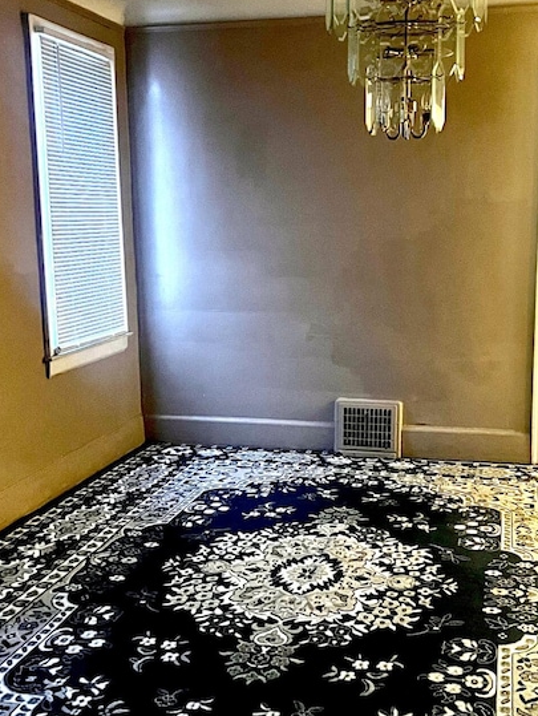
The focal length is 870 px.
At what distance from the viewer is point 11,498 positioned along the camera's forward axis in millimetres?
4097

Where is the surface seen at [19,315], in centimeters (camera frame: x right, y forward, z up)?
(-116, 412, 20)

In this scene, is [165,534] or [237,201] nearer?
[165,534]

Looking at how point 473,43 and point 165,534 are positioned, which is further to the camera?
point 473,43

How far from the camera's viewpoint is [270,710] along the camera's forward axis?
2.54 meters

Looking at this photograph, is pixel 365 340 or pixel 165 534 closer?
pixel 165 534

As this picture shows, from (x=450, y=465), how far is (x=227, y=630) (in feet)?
7.27

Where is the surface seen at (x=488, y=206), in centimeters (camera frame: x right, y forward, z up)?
(123, 481, 85)

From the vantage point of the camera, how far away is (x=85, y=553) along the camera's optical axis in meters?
3.77

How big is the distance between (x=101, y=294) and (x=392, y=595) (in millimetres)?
2519

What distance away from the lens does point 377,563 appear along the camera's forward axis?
140 inches

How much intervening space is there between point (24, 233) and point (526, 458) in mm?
2971

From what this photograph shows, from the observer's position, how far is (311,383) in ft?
17.1

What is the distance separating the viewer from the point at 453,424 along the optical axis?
503 centimetres

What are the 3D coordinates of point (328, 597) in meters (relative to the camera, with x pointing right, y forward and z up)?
(0.23, 3.25, -0.90)

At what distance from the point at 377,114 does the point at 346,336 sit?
2016 mm

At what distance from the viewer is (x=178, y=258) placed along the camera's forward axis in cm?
533

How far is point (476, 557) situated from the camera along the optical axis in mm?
3588

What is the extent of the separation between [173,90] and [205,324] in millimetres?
1396

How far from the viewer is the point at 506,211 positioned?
15.7 feet

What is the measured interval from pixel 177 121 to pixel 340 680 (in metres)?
3.57
